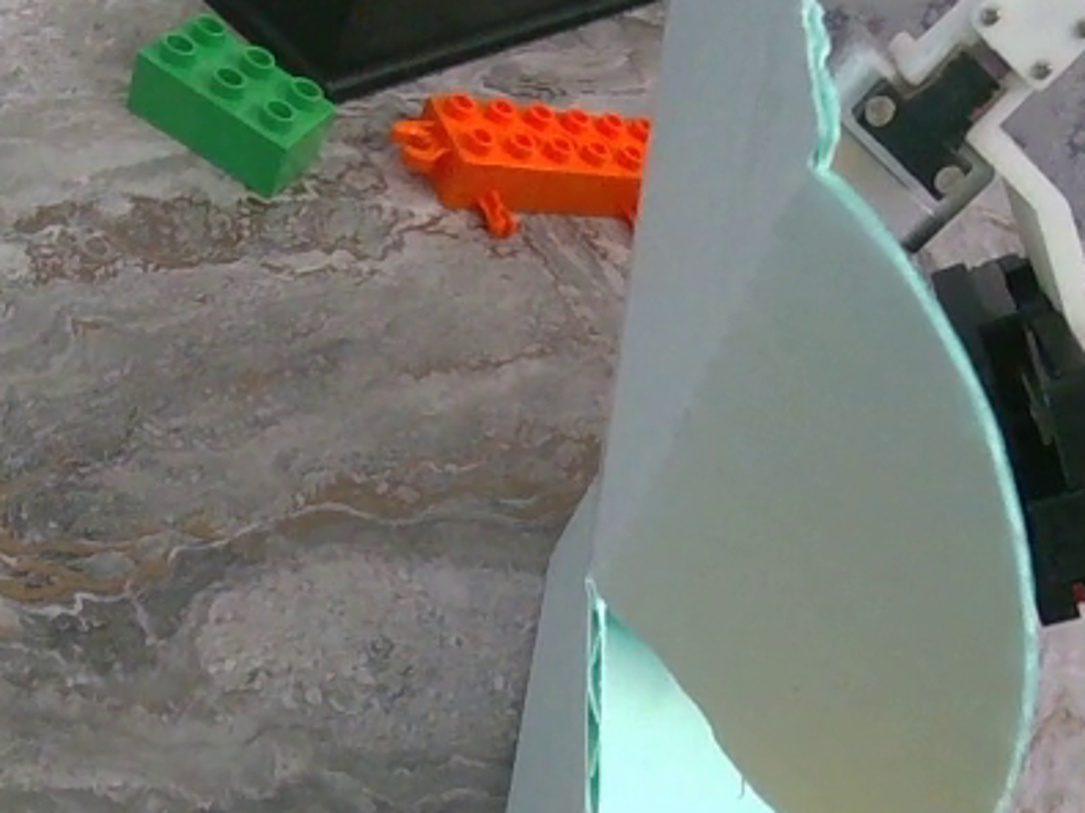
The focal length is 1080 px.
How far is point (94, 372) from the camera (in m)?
0.255
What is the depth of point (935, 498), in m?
0.074
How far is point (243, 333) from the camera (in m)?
0.283
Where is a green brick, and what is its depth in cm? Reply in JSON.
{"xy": [215, 92], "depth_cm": 30.1}
